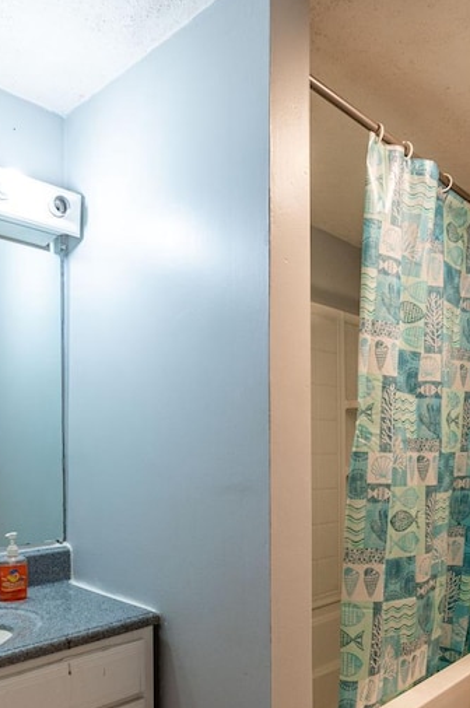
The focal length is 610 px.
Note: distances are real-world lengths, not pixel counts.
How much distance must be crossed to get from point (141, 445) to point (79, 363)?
16.9 inches

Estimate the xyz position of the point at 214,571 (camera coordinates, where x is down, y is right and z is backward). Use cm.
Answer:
(51, -5, -136)

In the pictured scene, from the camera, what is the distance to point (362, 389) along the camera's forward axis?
66.1 inches

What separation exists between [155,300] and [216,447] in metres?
0.46

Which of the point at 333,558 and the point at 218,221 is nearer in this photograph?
the point at 218,221

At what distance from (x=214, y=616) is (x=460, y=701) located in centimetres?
107

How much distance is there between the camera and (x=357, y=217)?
2.78m

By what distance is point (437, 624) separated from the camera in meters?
1.91

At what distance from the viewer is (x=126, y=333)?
1.74m

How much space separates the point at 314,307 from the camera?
2.75m

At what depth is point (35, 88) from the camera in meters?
1.96

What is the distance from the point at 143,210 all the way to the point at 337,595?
6.24ft

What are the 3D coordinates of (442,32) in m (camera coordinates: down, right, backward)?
(-0.78, 0.53, -1.65)

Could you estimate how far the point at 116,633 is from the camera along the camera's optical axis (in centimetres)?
141

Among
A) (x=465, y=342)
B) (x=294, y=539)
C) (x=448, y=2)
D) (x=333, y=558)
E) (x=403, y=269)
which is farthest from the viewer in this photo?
(x=333, y=558)

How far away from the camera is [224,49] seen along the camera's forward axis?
1.53 metres

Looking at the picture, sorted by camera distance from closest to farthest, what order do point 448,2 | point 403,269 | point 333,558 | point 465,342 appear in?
point 448,2 < point 403,269 < point 465,342 < point 333,558

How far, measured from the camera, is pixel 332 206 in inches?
105

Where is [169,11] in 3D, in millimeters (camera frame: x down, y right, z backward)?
(-791, -145, -1630)

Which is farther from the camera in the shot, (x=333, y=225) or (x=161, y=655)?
(x=333, y=225)

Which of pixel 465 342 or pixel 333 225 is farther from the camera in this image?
pixel 333 225

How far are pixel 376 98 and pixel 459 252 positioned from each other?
0.59 m

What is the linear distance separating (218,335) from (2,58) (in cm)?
101
